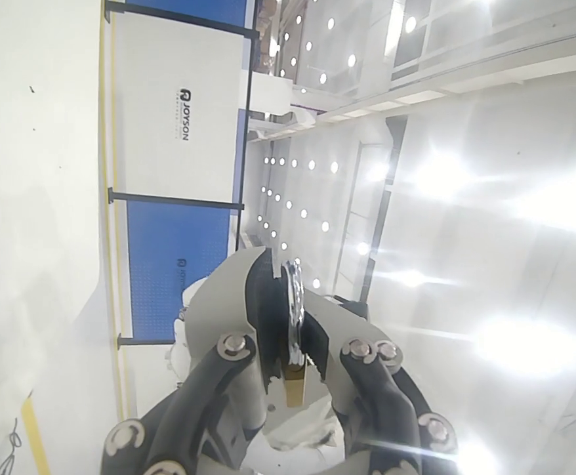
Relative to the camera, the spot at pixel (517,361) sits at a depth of 266.8 cm.
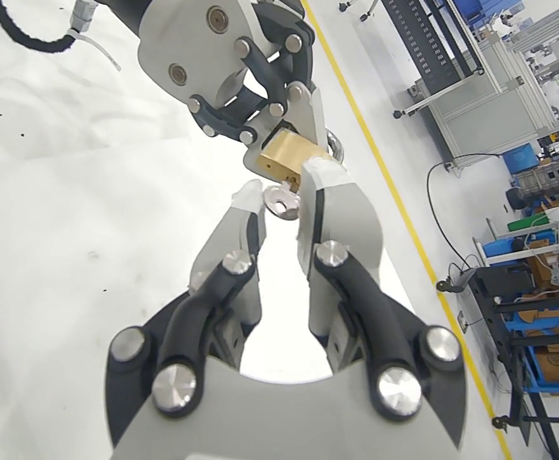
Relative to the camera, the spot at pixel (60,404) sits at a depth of 22.6 cm.
